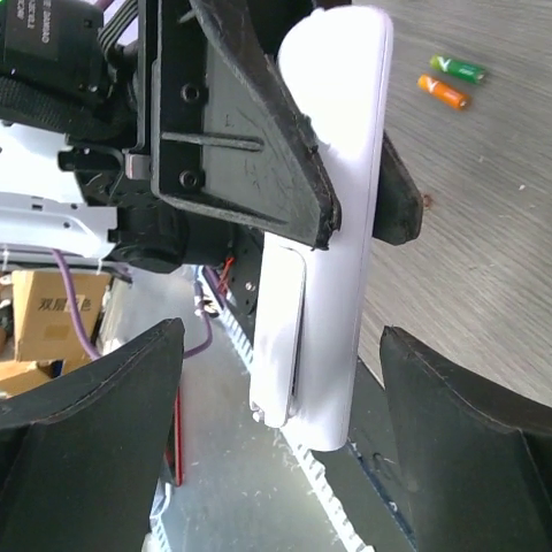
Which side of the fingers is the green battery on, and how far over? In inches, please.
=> Around 4.3 in to the right.
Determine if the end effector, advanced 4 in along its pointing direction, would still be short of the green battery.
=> yes
